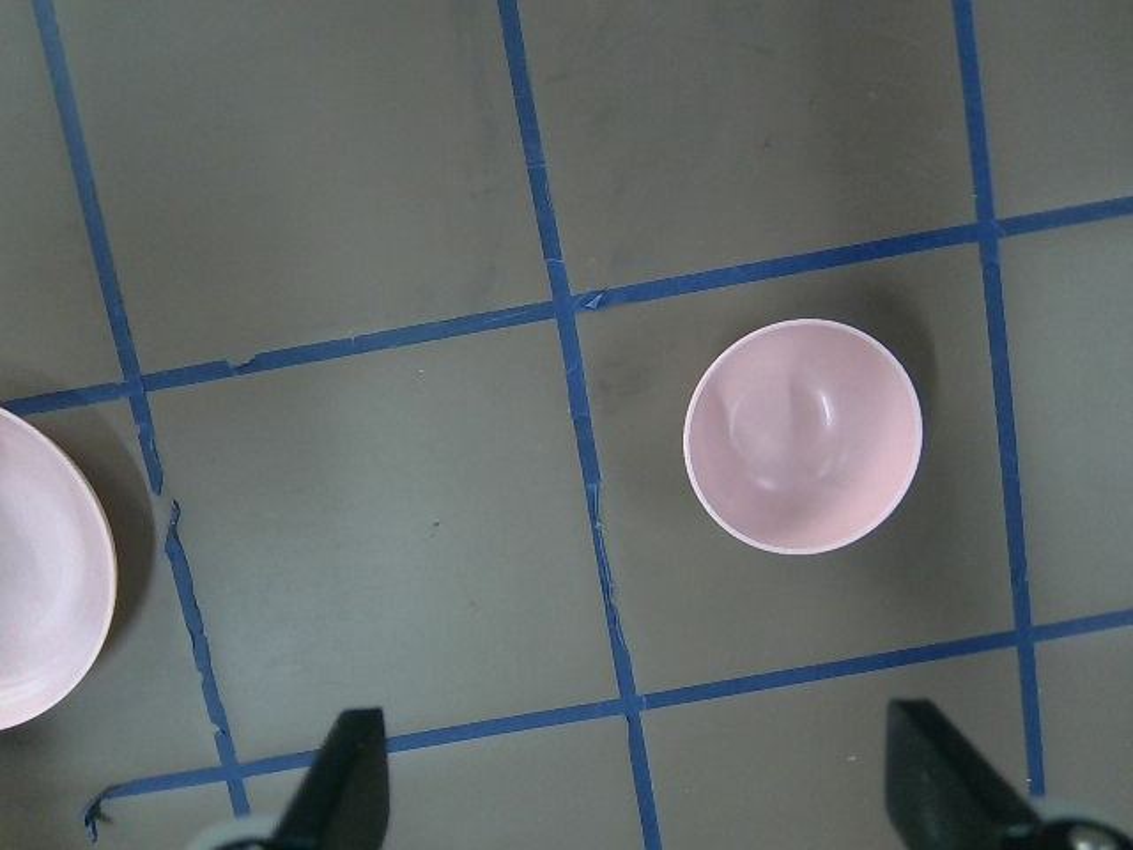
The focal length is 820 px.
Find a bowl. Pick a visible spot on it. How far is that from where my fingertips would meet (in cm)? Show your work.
Where the fingertips would meet: at (631, 723), depth ~ 16.0 cm
Bowl: at (804, 432), depth ~ 46.1 cm
Ahead = object depth - fingertip depth = 46.1 - 16.0 = 30.1 cm
Right of the fingertips ~ 12.0 cm
Down from the fingertips ~ -5.5 cm
Total distance = sqrt(ahead**2 + right**2 + down**2) = sqrt(30.1**2 + 12.0**2 + (-5.5)**2) = 32.9 cm
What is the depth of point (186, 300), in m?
0.450
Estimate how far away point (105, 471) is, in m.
0.463
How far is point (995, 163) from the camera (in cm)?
44.3
